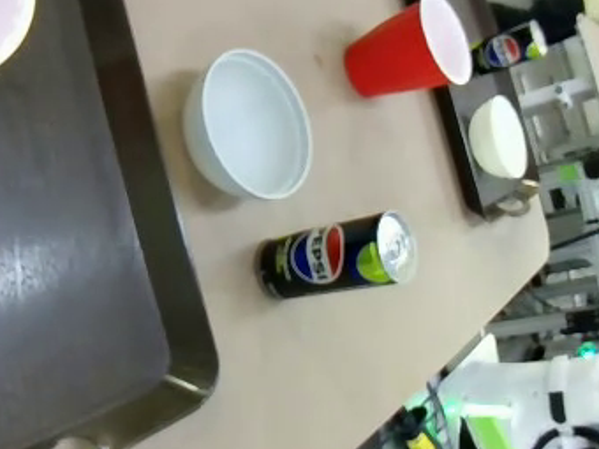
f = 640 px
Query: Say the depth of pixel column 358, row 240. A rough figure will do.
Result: 44 cm
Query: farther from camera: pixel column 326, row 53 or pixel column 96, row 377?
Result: pixel column 326, row 53
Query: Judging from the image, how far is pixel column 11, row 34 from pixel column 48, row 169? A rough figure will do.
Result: 15 cm
